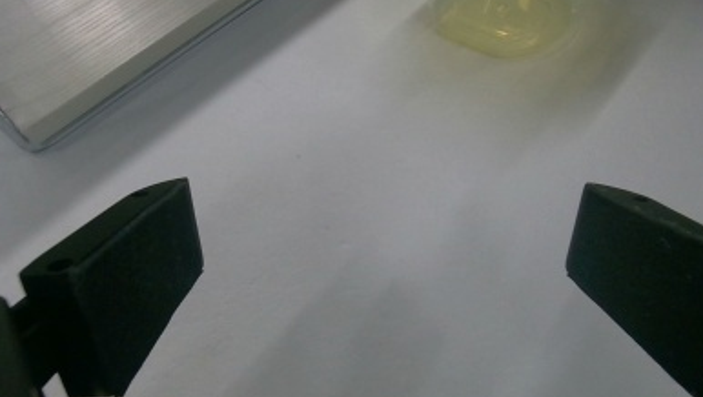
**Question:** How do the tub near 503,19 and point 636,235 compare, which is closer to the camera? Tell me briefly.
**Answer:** Of the tub near 503,19 and point 636,235, nearest the camera position is point 636,235.

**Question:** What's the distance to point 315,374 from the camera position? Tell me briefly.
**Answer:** In this image, the depth of point 315,374 is roughly 127 millimetres.

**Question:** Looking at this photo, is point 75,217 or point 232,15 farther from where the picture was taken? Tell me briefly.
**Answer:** When point 75,217 and point 232,15 are compared by camera distance, the farther is point 232,15.

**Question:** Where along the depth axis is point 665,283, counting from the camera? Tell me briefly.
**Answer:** Along the camera's viewing axis, point 665,283 is 63 millimetres out.

